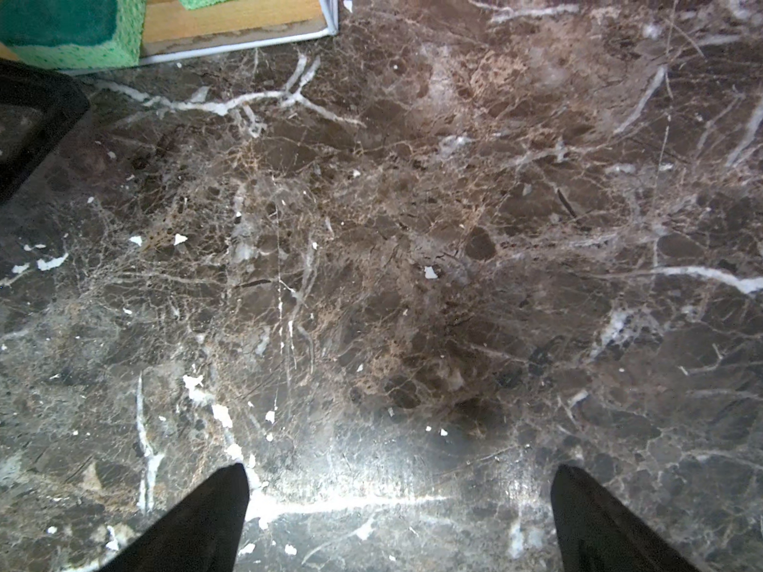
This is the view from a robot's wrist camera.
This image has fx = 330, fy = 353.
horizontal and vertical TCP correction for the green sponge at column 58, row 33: left by 18.3cm, up by 12.9cm
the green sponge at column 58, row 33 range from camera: 17.4cm
